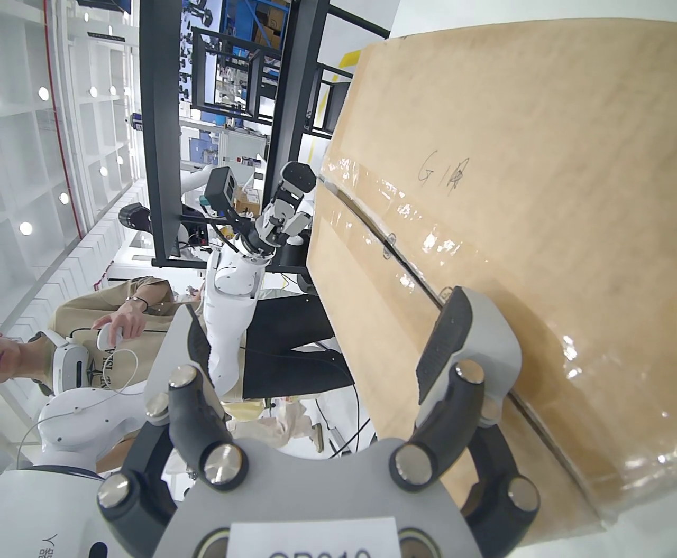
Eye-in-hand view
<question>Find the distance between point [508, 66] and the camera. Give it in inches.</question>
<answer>Point [508, 66] has a depth from the camera of 3.9 inches.</answer>
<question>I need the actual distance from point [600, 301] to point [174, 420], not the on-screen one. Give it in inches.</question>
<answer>Straight-line distance, point [600, 301] to point [174, 420]: 4.9 inches.</answer>
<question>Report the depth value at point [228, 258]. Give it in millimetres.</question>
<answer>Point [228, 258] sits 484 millimetres from the camera.</answer>
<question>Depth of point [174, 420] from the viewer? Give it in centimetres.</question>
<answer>From the viewpoint of this photo, point [174, 420] is 6.5 centimetres away.</answer>
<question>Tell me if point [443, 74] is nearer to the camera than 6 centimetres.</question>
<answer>No.</answer>
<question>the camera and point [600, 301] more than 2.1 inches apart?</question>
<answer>Yes.</answer>
